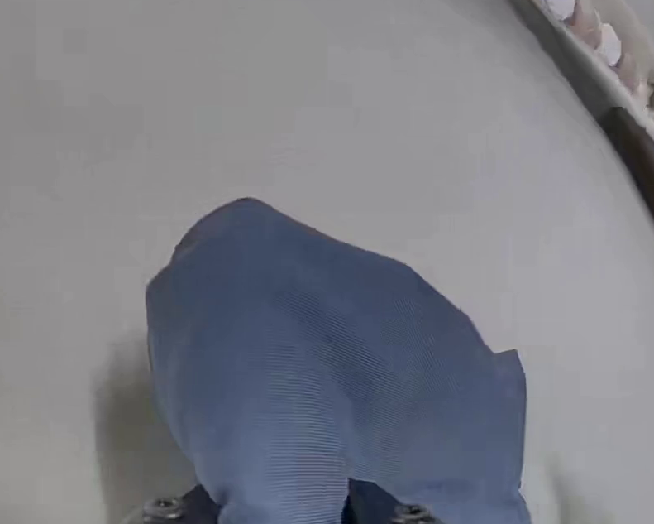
Where along the depth axis is the surface at (641, 88), counting from the camera?
1. 287.0 cm
2. 621.4 cm
Answer:
1. 287.0 cm
Let me check the distance from the surface at (145, 434) to the surface at (641, 88).
1. 845.9 cm
2. 387.6 cm
3. 81.4 cm
4. 177.6 cm
Answer:
2. 387.6 cm
Determine the additional camera distance of the surface at (579, 9) over the surface at (145, 434).
1. 423.8 cm
2. 111.6 cm
3. 217.5 cm
Answer:
3. 217.5 cm
Where along the depth axis is the surface at (613, 242), counting from the camera?
1. 179.8 cm
2. 102.1 cm
3. 58.0 cm
4. 32.9 cm
Answer:
3. 58.0 cm
the surface at (223, 143) vs the surface at (576, 161), which is further away
1. the surface at (223, 143)
2. the surface at (576, 161)
Answer:
2. the surface at (576, 161)
From where this photo was taken, how far away is the surface at (456, 16)?
1. 72.0 cm
2. 168.1 cm
3. 110.0 cm
Answer:
1. 72.0 cm
